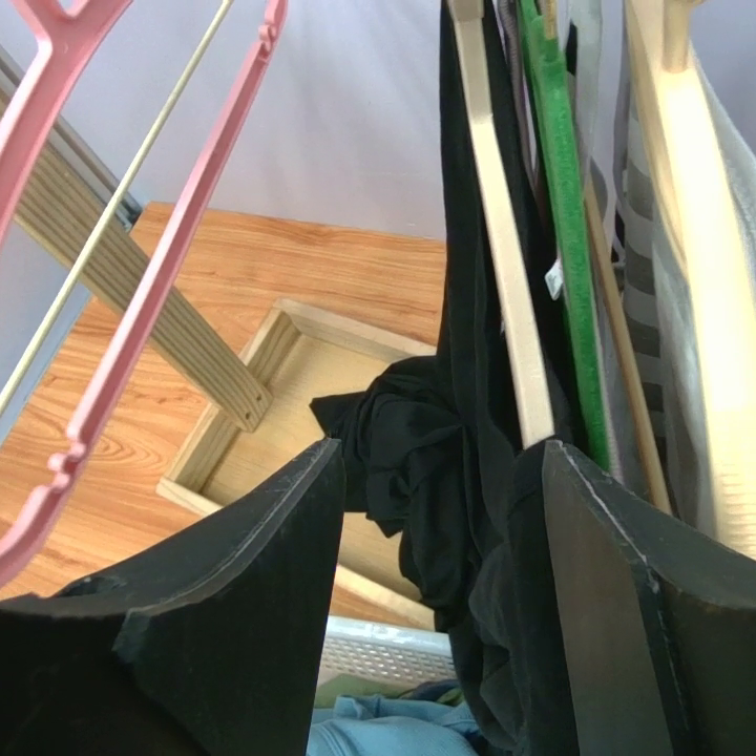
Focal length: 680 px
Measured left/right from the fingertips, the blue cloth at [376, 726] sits 45 millimetres to the left.
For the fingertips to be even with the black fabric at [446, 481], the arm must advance 209 millimetres.
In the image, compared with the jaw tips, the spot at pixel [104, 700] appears lower.
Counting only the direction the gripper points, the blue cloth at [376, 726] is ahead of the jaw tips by 23 millimetres.
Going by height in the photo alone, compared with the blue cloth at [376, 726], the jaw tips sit higher.
